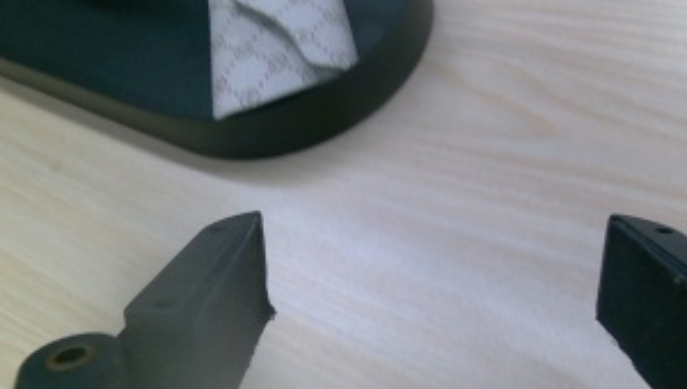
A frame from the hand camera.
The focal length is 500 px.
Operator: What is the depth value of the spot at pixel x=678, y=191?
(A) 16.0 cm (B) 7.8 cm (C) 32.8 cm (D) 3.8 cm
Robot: A
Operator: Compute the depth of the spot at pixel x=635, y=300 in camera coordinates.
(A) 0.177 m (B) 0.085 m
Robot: B
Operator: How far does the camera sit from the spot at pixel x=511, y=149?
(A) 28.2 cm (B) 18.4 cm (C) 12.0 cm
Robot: B
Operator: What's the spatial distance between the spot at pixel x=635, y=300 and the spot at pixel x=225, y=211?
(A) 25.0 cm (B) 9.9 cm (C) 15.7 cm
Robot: C
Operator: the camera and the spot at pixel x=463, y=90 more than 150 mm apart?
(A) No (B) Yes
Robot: B
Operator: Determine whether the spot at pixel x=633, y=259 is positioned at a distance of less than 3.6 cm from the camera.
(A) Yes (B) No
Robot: B
